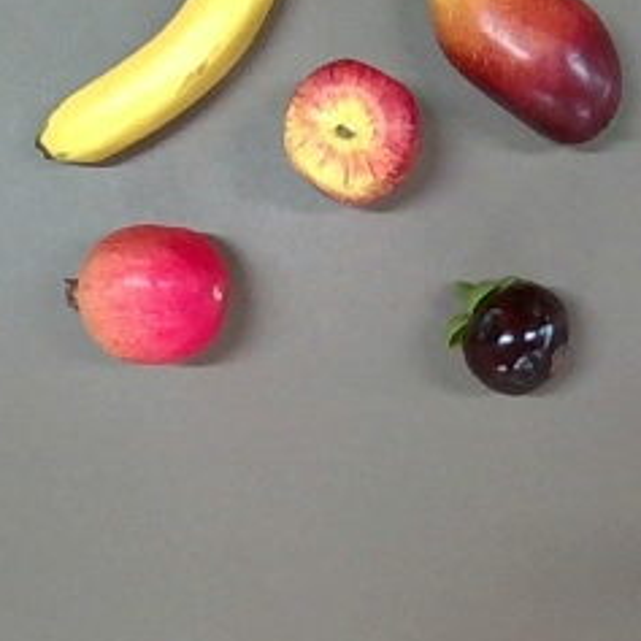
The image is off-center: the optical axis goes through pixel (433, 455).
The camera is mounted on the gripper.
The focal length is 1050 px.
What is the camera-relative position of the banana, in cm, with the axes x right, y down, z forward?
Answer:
[-11.6, -22.3, 54.9]
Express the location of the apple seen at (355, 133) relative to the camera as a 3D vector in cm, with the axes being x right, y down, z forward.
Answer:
[-3.9, -16.2, 52.7]
